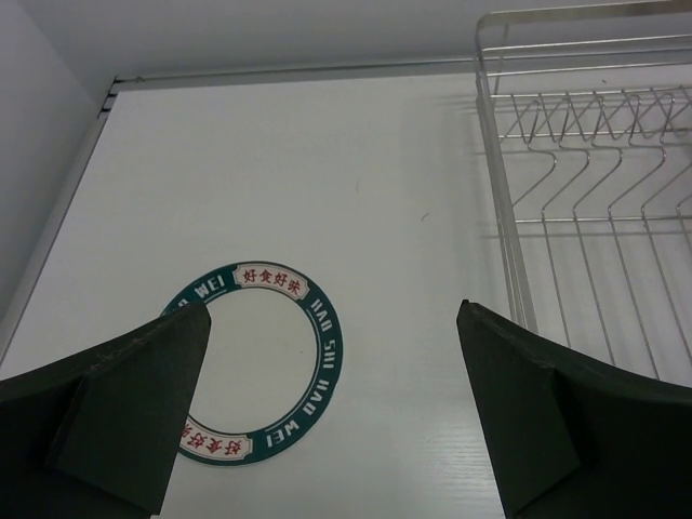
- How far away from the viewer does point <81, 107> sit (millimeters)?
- I'd say 654 millimeters.
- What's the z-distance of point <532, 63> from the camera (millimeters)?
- The camera is 538 millimeters from point <532, 63>.
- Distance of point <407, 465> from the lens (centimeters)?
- Estimated at 32.4 centimeters.
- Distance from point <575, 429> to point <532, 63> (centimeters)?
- Around 57.5 centimeters, point to point.
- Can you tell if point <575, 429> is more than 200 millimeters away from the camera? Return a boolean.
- False
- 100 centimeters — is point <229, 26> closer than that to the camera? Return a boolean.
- True
